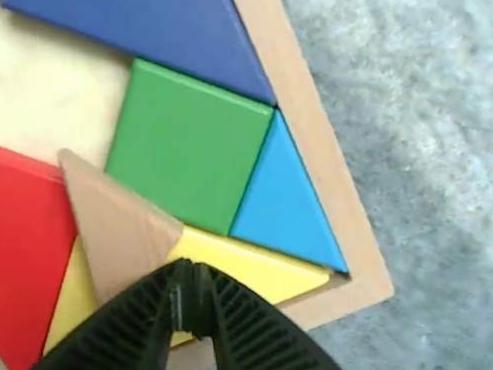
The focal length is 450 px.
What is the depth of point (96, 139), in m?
0.117
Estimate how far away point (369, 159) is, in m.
0.122
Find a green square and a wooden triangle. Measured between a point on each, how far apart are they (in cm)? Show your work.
Green square: at (188, 137), depth ≈ 11.0 cm
Wooden triangle: at (128, 236), depth ≈ 11.1 cm
Offset in the image plane ≈ 2.9 cm
Depth offset = 11.1 - 11.0 = 0.1 cm
Distance = √(offset in the image plane² + depth offset²) = √(2.9² + 0.1²) = 2.9 cm
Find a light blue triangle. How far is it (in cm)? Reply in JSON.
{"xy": [282, 217], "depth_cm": 11.6}
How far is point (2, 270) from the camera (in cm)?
12.0
